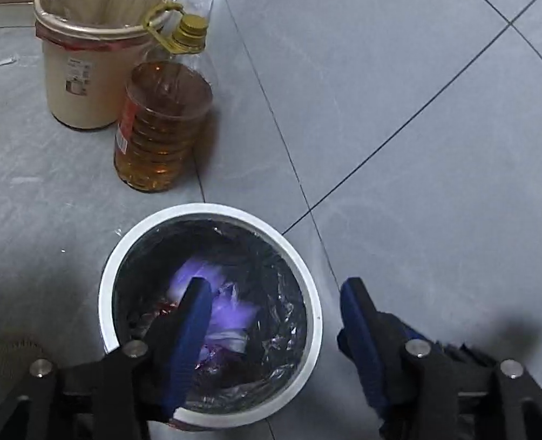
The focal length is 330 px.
How far apart are pixel <0, 162> and pixel <263, 212> in real space, point to point, in m? A rough figure will do.
Approximately 0.54m
Which is further into the scene, pixel <48, 340> or pixel <0, 162>?
Pixel <0, 162>
camera to pixel <150, 5> distance pls
I need it in m. A rough figure will do.
Approximately 0.54m
Pixel <263, 212> — depth, in m? A rough figure will do.
Approximately 0.49m
